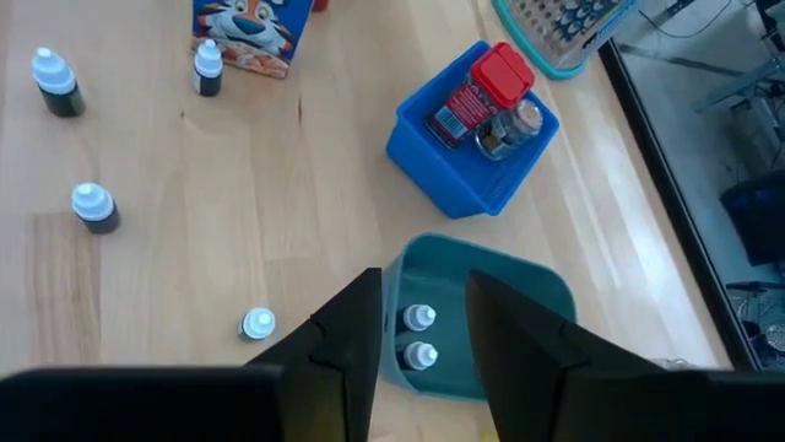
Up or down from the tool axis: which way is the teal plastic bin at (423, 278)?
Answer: Down
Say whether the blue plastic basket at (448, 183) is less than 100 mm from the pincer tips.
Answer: No
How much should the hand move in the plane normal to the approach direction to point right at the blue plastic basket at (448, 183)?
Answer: 35 mm to the right, then 29 mm down
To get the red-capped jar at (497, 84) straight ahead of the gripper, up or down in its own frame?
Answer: Up
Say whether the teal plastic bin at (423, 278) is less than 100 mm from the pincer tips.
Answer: No
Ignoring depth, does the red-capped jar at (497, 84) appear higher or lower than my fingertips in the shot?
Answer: Higher
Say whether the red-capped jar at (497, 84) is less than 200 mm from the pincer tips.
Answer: No
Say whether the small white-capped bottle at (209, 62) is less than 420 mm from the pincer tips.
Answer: Yes
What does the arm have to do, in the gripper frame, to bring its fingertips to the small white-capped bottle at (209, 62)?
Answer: 135 mm to the left, then 61 mm up, then 196 mm forward
